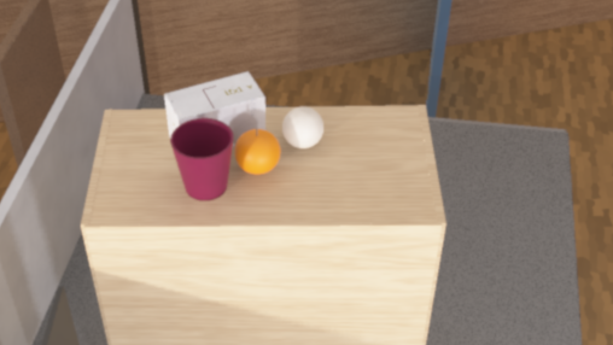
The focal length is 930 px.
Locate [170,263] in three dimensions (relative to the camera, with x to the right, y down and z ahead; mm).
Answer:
(-181, 122, 1230)

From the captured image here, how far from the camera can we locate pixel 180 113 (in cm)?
122.7

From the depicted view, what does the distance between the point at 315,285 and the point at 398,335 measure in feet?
0.54

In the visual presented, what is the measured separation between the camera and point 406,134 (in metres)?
1.32

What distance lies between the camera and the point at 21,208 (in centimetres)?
153.2

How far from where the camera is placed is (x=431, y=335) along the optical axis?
167.2 centimetres

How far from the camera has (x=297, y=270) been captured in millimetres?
1244

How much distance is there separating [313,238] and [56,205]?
2.239 feet

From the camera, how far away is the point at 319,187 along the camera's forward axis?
4.062ft

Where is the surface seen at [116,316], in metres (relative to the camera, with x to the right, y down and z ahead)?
(-0.271, 0.206, 1.305)

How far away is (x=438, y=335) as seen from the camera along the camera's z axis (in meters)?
1.67

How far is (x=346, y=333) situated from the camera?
1337 millimetres
